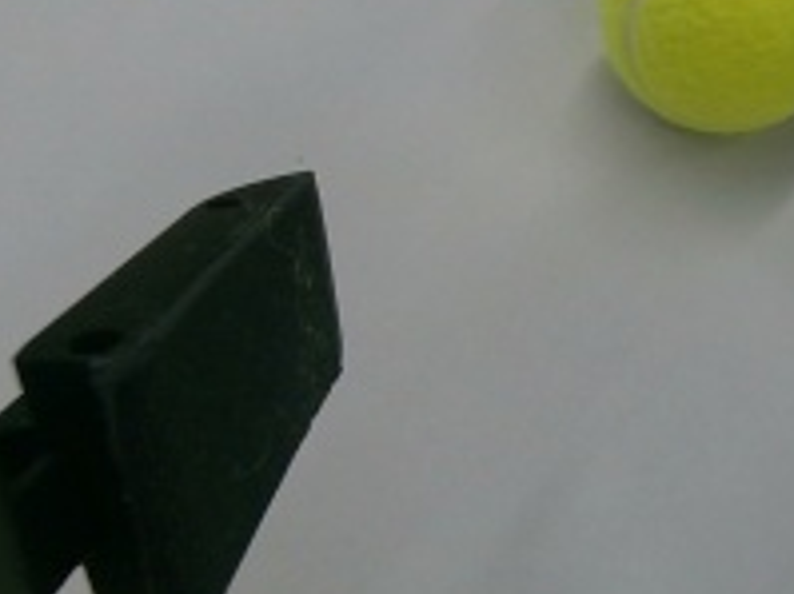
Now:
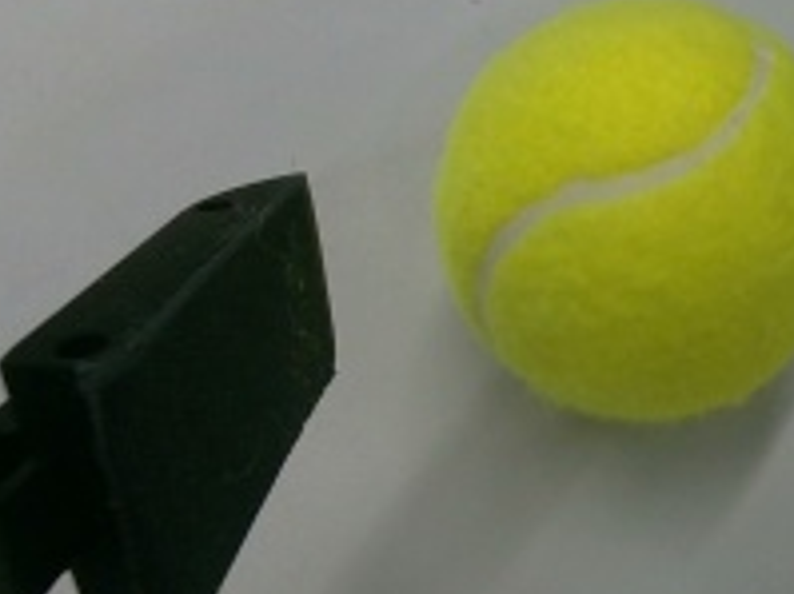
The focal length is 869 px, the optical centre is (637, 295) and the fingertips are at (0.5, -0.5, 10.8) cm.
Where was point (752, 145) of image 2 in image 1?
out of view
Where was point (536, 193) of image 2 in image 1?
out of view
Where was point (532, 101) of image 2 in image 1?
out of view
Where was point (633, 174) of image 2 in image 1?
out of view
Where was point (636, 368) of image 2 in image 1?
[725, 60]
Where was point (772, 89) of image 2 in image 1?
out of view
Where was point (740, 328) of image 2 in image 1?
[788, 33]
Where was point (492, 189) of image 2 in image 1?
out of view
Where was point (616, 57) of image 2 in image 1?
out of view
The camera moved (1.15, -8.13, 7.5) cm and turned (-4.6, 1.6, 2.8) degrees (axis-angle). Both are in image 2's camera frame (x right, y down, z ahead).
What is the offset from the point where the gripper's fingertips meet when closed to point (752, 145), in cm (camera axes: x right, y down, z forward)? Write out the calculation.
Match in image 1: out of view, so can't triangulate
Depth ≈ 11.4 cm
Right of the camera = (x − centre x) × depth / focal length = (752 − 637) × 11.4 / 869 = 1.5 cm
Down from the camera = (y − centre y) × depth / focal length = (145 − 295) × 11.4 / 869 = -2.0 cm
Offset = (right, down, depth) − fingertips = (1.5, -2.0, 11.4) − (0.5, -0.5, 10.8) = (1.0, -1.5, 0.6) cm
Would closing now pinch that exact spot? maybe
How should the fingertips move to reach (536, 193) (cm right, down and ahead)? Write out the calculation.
Match in image 1: out of view, so can't triangulate
Depth ≈ 11.3 cm
Right of the camera = (x − centre x) × depth / focal length = (536 − 637) × 11.3 / 869 = -1.3 cm
Down from the camera = (y − centre y) × depth / focal length = (193 − 295) × 11.3 / 869 = -1.3 cm
Offset = (right, down, depth) − fingertips = (-1.3, -1.3, 11.3) − (0.5, -0.5, 10.8) = (-1.8, -0.8, 0.5) cm
Would closing now pinch that exact spot? maybe
